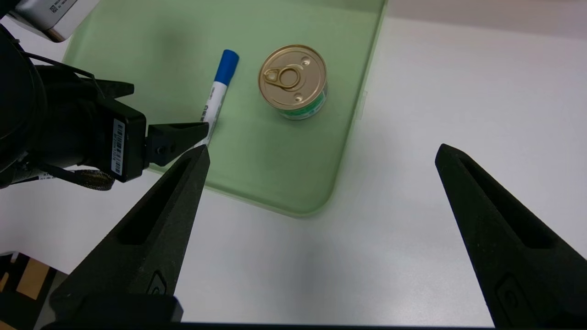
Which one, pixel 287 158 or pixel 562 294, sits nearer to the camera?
pixel 562 294

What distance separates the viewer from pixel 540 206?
25.3 cm

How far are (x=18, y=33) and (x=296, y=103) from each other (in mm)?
441

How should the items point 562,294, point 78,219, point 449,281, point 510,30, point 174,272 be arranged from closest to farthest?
1. point 562,294
2. point 174,272
3. point 449,281
4. point 510,30
5. point 78,219

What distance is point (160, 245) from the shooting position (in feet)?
0.248

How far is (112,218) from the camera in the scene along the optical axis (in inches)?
13.32

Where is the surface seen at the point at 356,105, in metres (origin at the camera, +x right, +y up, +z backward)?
(0.061, 0.063, -0.301)

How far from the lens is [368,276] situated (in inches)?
10.70

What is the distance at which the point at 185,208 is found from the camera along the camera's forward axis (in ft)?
0.310

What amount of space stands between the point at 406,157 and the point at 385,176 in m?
0.026

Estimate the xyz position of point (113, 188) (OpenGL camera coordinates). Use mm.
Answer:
(-212, -25, -345)

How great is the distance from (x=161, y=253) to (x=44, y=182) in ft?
1.321

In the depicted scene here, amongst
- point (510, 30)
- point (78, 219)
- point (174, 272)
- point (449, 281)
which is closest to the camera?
point (174, 272)

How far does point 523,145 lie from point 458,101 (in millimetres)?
67

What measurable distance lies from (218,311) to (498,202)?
28.5 cm

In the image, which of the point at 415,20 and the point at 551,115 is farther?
the point at 415,20

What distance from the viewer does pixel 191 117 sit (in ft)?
1.108

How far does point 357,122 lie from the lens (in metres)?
0.298

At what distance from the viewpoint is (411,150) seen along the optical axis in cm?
28.3

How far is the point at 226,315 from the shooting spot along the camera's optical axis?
293 mm

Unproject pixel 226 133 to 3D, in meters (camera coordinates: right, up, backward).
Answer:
(-0.075, 0.036, -0.325)

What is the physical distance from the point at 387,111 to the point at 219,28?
219 millimetres

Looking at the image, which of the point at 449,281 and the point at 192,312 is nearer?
the point at 449,281
